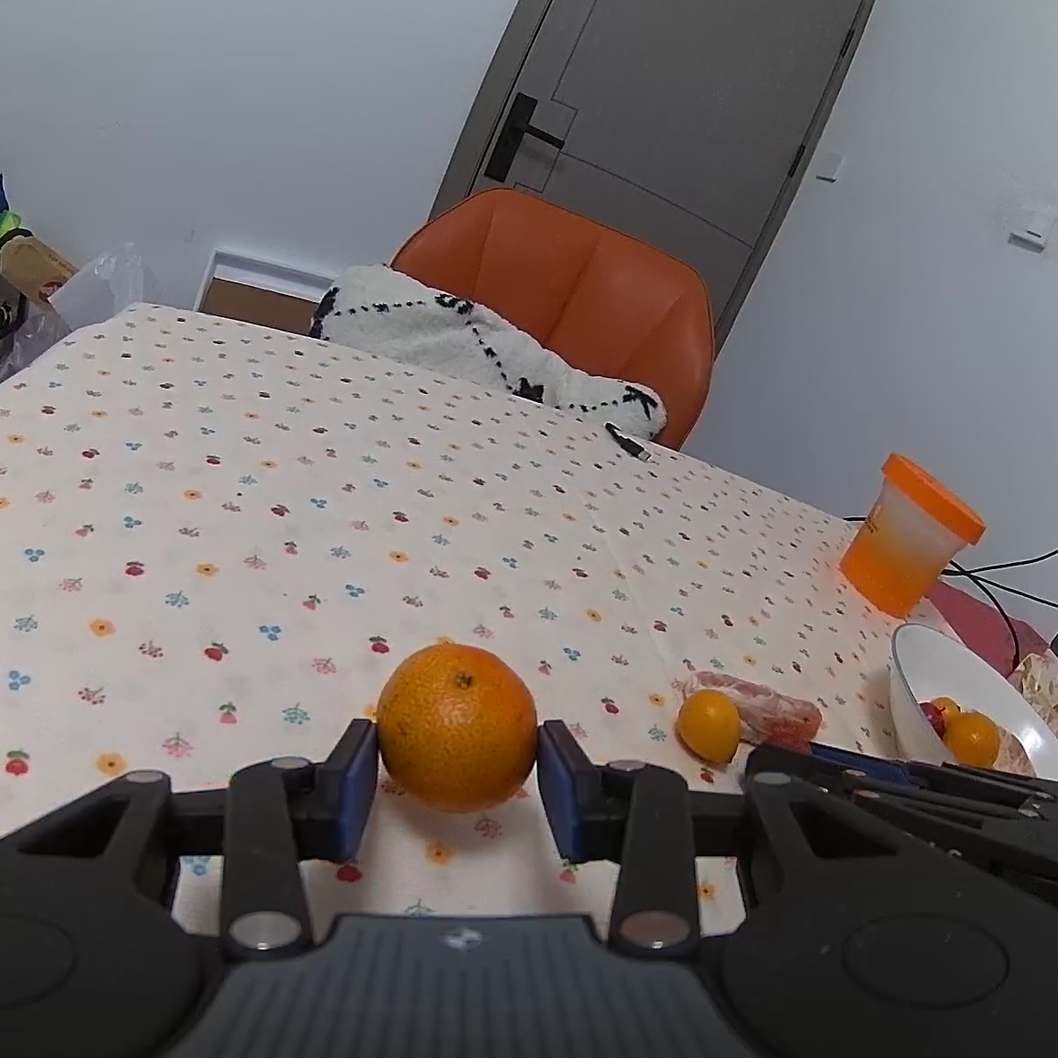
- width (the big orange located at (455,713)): 3.6 centimetres.
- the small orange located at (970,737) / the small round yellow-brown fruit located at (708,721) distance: 18.1 centimetres.
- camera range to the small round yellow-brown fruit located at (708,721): 22.9 centimetres.
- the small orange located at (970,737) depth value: 26.5 centimetres.
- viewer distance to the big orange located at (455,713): 14.4 centimetres.
